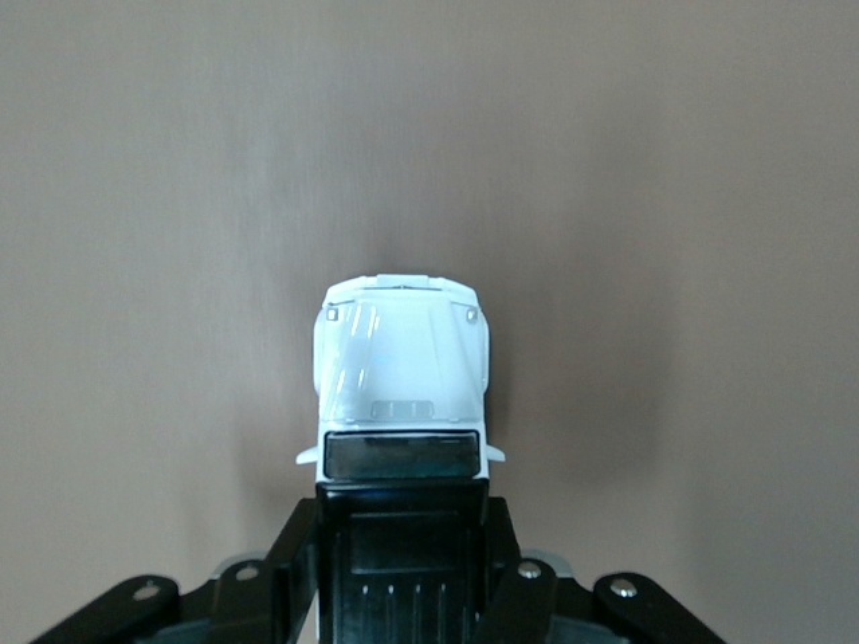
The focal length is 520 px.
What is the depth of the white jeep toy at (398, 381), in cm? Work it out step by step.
Real span ≈ 5.4 cm
Edge pixels: (396, 275), (401, 478)
Span in pixels = sqrt((401 - 396)^2 + (478 - 275)^2) = 203 px
Distance from the camera = focal length * real span / span in pixels = 520 * 5.4 / 203 = 13.8 cm
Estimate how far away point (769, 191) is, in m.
0.174
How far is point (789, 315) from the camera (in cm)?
17.8
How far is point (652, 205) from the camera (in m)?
0.172
